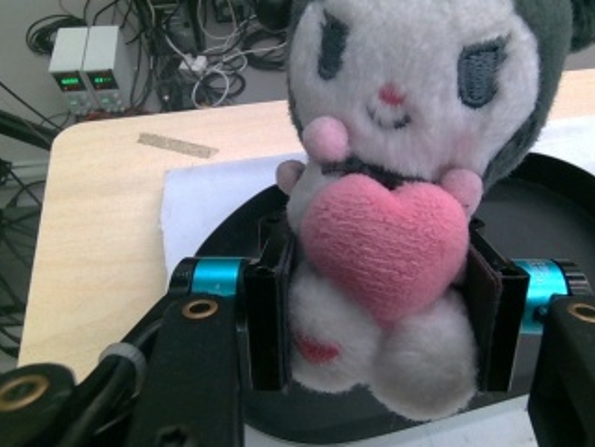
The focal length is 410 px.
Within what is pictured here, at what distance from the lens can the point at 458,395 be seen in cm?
7.9

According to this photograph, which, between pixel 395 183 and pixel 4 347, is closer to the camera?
pixel 395 183

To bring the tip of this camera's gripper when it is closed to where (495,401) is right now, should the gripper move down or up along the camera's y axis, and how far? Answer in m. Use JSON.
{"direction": "down", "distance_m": 0.090}

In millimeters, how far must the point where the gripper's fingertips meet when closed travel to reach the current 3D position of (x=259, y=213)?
163

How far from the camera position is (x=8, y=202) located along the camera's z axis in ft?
3.322

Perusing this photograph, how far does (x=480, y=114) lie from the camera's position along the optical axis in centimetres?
7.8

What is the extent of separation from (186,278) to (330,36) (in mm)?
58

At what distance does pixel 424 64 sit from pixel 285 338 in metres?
0.061

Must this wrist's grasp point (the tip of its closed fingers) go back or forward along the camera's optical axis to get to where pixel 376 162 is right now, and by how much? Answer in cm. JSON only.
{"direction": "back", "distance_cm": 2.6}

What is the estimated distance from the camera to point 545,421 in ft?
0.231

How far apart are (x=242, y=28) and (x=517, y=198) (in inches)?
61.38

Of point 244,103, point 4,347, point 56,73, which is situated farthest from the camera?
point 244,103

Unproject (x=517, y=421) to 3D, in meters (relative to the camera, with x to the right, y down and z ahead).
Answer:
(0.122, 0.110, 0.213)

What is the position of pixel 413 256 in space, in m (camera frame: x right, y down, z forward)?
(0.022, 0.006, 0.076)

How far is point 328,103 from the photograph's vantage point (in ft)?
0.283

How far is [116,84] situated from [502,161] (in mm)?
1337

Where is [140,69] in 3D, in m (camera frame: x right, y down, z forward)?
(-0.533, -0.523, 1.417)

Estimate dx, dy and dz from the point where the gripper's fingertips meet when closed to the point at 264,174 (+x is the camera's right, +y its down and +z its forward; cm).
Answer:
(-4.3, -4.5, 20.0)

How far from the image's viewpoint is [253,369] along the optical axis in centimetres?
8.4

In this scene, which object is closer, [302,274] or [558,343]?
[558,343]

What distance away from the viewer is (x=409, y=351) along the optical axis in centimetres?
7.9

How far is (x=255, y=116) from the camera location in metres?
0.368

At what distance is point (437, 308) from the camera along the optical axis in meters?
0.082

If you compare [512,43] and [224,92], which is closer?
[512,43]

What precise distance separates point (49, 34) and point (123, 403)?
6.449 ft

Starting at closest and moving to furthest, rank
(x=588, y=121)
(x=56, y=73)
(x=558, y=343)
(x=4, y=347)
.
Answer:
(x=558, y=343) < (x=588, y=121) < (x=4, y=347) < (x=56, y=73)

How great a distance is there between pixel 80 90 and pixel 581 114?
50.26 inches
